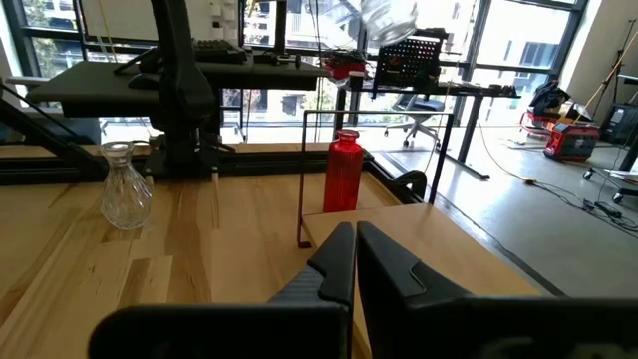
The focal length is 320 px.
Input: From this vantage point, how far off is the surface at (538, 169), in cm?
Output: I'd say 341.0 cm.
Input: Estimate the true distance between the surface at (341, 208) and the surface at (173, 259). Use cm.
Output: Estimated: 24.2 cm.
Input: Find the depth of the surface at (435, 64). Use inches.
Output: It's 92.2 in away.
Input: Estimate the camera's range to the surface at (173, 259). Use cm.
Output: Looks like 38.6 cm.
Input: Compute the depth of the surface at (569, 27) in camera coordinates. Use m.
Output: It's roughly 4.134 m from the lens.
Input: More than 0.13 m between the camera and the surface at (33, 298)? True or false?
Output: true
